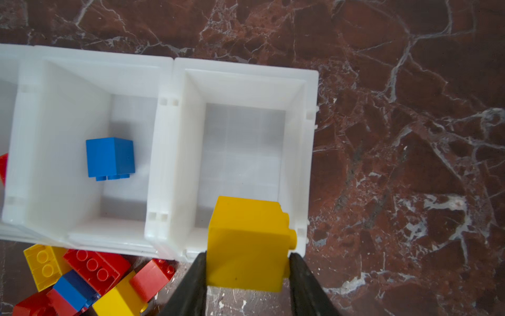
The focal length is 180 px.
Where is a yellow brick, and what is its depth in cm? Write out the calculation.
Position in the image: (247, 243)
Edge pixels: (207, 240), (294, 249)
Apparent size = √((294 - 207)² + (249 - 240)²) = 87 px
Real size ≈ 4.2 cm
Depth = focal length · real size / apparent size = 180 · 4.2 / 87 = 8.7 cm
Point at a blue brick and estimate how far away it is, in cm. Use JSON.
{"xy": [109, 157], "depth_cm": 19.1}
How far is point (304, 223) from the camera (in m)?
0.143
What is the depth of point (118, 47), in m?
0.231
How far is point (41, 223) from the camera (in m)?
0.157
